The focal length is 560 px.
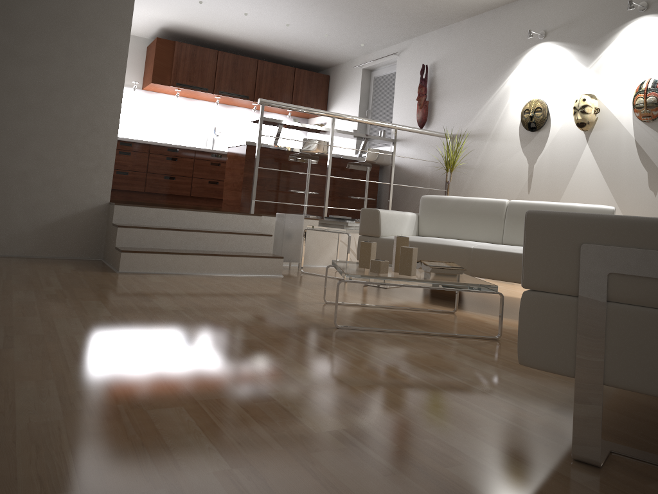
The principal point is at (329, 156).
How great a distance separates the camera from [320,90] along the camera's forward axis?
29.0 ft

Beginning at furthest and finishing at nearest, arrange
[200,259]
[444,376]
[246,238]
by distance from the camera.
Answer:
[246,238] → [200,259] → [444,376]

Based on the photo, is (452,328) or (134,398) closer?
(134,398)

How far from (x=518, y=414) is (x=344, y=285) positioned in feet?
8.49

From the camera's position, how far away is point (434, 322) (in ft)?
9.66

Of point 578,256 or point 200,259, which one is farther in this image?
point 200,259

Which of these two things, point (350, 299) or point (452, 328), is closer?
point (452, 328)

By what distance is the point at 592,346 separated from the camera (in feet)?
4.31

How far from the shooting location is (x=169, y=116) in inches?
327

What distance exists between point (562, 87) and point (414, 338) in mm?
3406

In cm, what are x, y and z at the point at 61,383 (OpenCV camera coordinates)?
(-73, 62, 154)

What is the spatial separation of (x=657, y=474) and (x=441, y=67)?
5.62m

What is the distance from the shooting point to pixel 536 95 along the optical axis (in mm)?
5316

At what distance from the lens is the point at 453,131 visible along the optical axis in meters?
6.26

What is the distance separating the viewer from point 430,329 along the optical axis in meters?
2.76

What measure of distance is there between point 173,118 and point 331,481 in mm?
7662

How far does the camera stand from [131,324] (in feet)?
7.54

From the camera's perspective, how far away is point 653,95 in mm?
4273

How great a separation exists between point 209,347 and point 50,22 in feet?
10.8

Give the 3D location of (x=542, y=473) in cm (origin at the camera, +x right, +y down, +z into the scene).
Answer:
(47, 69, 123)

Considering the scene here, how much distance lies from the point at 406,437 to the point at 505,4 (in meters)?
5.24

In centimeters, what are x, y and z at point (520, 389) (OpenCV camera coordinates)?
(63, 77, 186)

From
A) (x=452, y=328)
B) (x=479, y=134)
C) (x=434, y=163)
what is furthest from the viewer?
(x=434, y=163)
